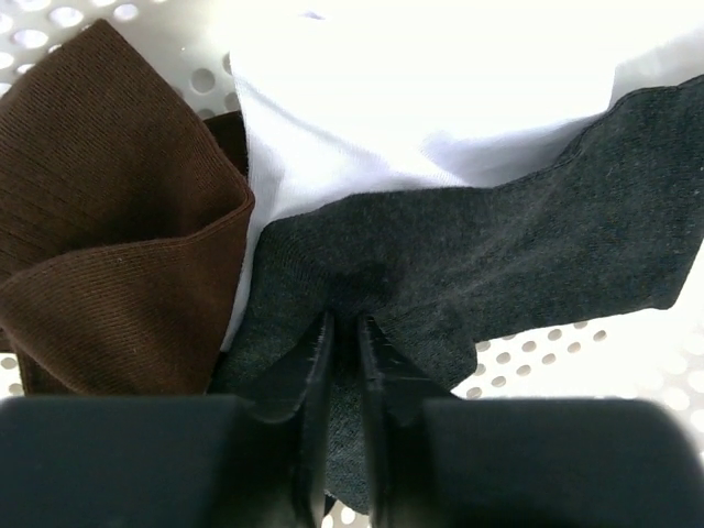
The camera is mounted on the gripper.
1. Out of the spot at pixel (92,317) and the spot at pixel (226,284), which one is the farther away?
spot at pixel (226,284)
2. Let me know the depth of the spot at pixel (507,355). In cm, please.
18.5
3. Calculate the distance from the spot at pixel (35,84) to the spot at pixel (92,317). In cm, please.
6.3
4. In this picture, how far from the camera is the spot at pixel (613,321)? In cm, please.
18.2
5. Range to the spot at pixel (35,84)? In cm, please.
11.1
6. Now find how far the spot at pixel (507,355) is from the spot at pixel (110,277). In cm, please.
15.4
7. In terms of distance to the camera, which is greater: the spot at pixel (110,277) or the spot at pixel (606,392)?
spot at pixel (606,392)
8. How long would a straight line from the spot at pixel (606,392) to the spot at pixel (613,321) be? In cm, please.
3.1
